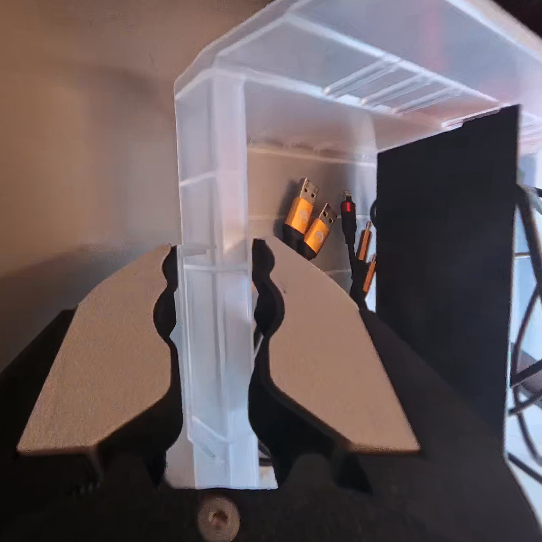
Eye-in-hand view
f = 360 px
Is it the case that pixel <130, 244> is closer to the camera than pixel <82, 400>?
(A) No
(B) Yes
A

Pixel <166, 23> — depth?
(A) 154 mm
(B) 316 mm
A

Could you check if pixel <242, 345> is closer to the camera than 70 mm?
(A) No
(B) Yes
A

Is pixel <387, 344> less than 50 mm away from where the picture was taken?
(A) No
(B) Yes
A

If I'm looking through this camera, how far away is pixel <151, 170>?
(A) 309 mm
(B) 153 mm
B

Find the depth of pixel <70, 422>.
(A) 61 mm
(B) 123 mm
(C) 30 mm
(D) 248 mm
A

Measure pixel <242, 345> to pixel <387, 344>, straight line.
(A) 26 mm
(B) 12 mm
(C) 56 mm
C

